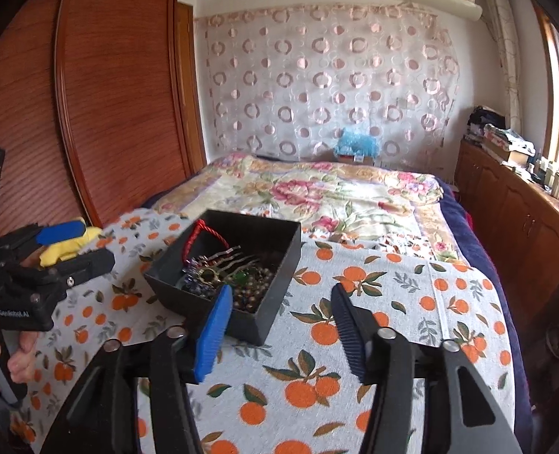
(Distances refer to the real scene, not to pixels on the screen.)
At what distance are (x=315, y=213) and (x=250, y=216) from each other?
0.666 metres

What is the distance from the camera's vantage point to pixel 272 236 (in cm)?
26.4

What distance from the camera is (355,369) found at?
0.224 ft

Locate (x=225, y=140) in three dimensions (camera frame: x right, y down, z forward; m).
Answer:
(-0.542, -0.871, 2.152)

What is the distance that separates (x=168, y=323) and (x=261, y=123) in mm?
2048

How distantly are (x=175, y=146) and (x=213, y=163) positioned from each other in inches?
11.41

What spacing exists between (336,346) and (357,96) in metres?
1.954

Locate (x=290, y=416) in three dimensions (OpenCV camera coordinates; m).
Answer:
(0.009, 0.149, 0.134)

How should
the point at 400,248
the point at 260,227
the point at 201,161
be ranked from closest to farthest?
the point at 260,227, the point at 400,248, the point at 201,161

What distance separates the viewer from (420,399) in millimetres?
125

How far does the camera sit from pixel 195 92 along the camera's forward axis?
74.14 inches

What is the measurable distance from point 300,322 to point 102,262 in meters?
0.181

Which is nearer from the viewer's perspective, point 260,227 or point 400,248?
point 260,227

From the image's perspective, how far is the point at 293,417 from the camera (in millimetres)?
133

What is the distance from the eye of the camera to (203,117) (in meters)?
2.056

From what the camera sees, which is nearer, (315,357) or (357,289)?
(315,357)

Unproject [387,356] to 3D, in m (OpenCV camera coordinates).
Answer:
(0.036, 0.042, 0.060)

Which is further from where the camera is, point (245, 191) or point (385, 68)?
point (385, 68)

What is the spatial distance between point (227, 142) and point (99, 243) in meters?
2.029

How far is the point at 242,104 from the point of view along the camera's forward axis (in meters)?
1.897

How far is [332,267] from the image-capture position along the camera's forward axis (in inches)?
10.60

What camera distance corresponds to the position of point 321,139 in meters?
1.906

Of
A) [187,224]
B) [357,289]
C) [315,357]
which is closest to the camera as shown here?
[315,357]
